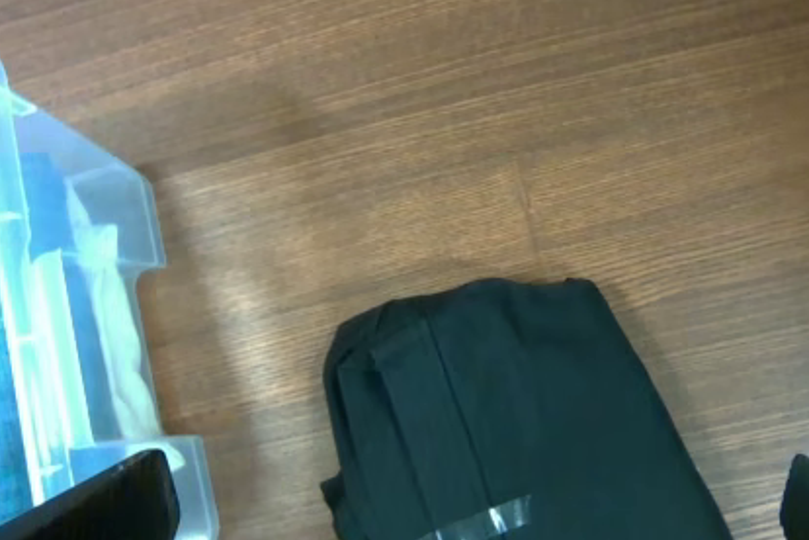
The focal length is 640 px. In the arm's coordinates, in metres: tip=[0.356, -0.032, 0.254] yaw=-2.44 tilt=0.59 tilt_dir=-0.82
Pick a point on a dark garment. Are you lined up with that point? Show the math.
Dark garment: pixel (493, 400)
Spot straight below the gripper: (512, 393)
Error right in the picture: about -0.009 m
Error up in the picture: about -0.003 m
Picture right, in the arm's axes = (cos(yaw), sin(yaw)) = (cos(-2.44), sin(-2.44)) = (-0.764, -0.645)
Picture up, in the arm's axes = (-sin(yaw), cos(yaw)) = (0.645, -0.764)
Move = error right * picture right + error up * picture up = -0.009 * (-0.764, -0.645) + (-0.003) * (0.645, -0.764) = (0.005, 0.008) m
Goal = tip + move = (0.356, -0.032) + (0.005, 0.008) = (0.361, -0.024) m
Length of the move = sqrt(0.005^2 + 0.008^2) = 0.009 m
Lined up (within 0.02 m)? 0.009 < 0.02, so yes
